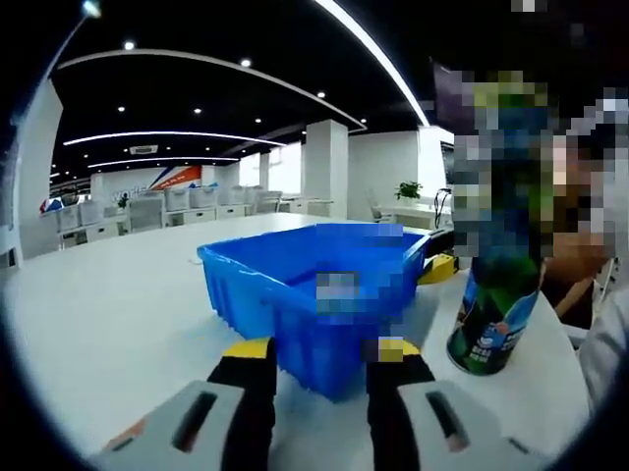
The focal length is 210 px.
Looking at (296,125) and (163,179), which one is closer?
(296,125)

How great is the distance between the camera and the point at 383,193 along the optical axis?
4821 millimetres

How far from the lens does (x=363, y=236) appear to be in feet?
0.97

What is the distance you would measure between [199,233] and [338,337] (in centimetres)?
68.6

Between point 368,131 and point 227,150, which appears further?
point 227,150

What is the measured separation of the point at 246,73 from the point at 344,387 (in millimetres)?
3664

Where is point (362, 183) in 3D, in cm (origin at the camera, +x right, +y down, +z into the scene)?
(104.4, -143.8, 510.3)

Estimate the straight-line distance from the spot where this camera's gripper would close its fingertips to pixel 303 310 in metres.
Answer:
0.04

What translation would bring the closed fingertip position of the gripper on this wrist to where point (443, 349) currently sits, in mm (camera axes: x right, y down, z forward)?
(110, 47, 15)

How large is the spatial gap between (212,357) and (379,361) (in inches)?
5.24

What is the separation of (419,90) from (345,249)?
376.8 centimetres

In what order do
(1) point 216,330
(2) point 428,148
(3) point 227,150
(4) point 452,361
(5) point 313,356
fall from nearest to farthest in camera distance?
(5) point 313,356 → (4) point 452,361 → (1) point 216,330 → (2) point 428,148 → (3) point 227,150

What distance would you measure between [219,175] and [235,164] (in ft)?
2.27

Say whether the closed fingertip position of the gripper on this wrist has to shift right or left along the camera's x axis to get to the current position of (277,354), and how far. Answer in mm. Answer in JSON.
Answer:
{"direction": "left", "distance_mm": 24}

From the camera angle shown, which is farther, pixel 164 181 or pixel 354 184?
pixel 164 181

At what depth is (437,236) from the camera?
27.4 cm

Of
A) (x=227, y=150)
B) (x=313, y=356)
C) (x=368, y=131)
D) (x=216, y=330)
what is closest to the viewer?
(x=313, y=356)

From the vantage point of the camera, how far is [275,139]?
18.355 ft

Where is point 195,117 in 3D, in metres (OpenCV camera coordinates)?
(-2.836, -2.741, 3.408)

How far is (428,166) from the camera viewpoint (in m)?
4.17

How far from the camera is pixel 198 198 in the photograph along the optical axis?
202.5 centimetres

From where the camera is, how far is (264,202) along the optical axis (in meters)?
2.70

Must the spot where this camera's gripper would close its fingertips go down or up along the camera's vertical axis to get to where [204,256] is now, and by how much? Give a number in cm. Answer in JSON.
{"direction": "up", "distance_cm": 3.6}

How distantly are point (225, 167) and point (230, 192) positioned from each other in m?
4.96

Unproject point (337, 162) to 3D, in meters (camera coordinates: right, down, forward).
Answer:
(0.362, -1.712, 4.393)

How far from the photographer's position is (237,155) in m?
6.09

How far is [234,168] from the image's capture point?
20.876 feet
